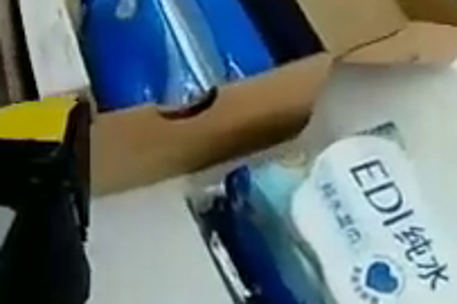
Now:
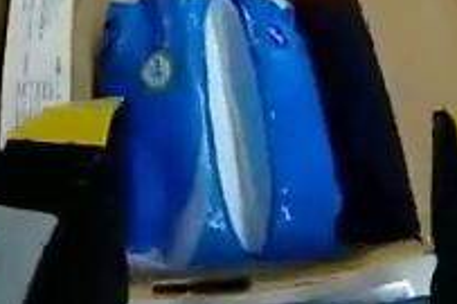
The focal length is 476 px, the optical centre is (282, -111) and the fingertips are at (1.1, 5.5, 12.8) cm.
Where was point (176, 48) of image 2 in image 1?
out of view
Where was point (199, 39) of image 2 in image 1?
out of view
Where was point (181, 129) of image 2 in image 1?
[150, 33]
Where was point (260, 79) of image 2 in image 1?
out of view
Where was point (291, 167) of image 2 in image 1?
[231, 43]
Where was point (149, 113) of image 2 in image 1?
[127, 34]
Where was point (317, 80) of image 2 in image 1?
out of view
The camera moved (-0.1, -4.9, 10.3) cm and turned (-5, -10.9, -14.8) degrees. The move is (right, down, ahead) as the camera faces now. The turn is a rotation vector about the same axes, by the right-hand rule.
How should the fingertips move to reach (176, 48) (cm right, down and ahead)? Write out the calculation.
Match in image 1: out of view, so can't triangulate
Estimated depth ≈ 18.8 cm
Right of the camera ≈ -4.4 cm
Down from the camera ≈ 6.6 cm
From the fingertips = (right, down, depth) - fingertips = (-4.4, 6.6, 18.8) - (1.1, 5.5, 12.8) = (-5.5, 1.1, 6.0) cm
Between the fingers? no
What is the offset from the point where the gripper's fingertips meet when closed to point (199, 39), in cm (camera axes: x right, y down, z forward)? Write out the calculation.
Match in image 1: out of view, so can't triangulate
Estimated depth ≈ 19.0 cm
Right of the camera ≈ -3.5 cm
Down from the camera ≈ 6.2 cm
From the fingertips = (right, down, depth) - fingertips = (-3.5, 6.2, 19.0) - (1.1, 5.5, 12.8) = (-4.6, 0.7, 6.2) cm
Between the fingers? no
